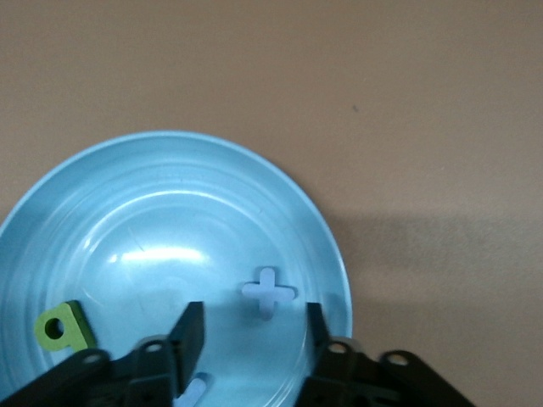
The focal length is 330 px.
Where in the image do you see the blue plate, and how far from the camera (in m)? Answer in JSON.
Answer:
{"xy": [170, 213], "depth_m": 0.198}

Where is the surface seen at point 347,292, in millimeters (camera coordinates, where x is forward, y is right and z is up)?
(172, 38, -45)

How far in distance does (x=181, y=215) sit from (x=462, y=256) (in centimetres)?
17.4

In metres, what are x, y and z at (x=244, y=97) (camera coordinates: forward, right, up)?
(0.211, -0.019, 0.070)

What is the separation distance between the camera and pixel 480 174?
20.6 centimetres

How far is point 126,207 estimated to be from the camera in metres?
0.196

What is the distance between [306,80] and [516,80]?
136 millimetres

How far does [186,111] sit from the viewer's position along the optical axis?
210 millimetres

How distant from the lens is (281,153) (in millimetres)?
207

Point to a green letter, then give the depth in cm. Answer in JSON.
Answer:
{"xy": [64, 327], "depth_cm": 19.2}

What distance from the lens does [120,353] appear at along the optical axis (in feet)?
0.626

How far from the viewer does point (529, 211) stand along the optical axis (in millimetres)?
204

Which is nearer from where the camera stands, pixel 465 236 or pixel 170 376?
pixel 170 376

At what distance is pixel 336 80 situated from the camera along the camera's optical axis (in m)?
0.212

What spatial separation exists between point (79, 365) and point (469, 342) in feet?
0.673

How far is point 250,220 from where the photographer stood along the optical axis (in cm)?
19.5

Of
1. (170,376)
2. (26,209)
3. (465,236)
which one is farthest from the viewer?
(465,236)

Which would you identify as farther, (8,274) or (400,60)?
(400,60)

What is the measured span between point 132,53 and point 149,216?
0.358 feet
